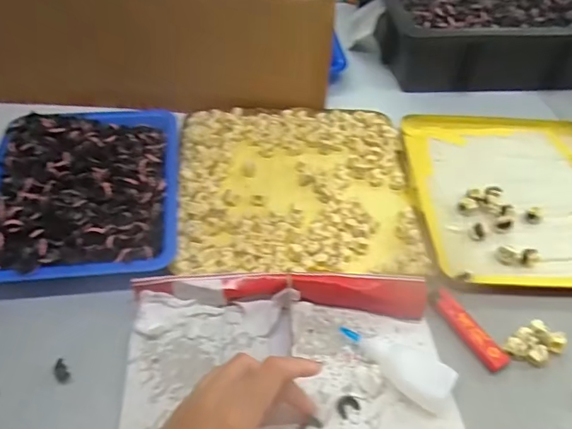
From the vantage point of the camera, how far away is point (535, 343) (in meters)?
0.382

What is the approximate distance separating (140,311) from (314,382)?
14.5 cm

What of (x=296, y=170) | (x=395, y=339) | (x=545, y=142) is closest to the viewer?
(x=395, y=339)

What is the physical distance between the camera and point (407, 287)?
0.395 m

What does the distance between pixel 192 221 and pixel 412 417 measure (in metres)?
0.242

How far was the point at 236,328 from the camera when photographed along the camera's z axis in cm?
37.7

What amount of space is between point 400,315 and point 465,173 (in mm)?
205

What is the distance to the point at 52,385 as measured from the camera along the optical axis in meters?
0.340

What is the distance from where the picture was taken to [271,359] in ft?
0.974

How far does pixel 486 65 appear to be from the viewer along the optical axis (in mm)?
631

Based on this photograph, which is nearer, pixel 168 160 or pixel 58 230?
pixel 58 230

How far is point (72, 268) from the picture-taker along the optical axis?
15.12 inches

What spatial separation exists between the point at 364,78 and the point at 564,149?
261mm

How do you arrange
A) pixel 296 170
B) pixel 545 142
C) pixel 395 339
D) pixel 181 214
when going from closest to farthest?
pixel 395 339 < pixel 181 214 < pixel 296 170 < pixel 545 142

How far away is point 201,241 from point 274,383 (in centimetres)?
17.4

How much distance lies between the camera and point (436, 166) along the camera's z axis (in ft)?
1.697

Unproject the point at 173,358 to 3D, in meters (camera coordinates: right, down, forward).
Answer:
(-0.085, 0.109, 0.363)

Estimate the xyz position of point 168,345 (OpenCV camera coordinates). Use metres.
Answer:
(-0.091, 0.101, 0.369)

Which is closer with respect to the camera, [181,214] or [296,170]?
[181,214]

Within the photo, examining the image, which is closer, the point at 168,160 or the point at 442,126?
the point at 168,160

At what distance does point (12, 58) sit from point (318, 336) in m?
0.467

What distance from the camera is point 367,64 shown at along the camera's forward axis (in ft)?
2.195

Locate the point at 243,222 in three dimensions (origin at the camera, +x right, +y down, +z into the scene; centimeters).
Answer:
(-3.9, 0.7, 44.7)
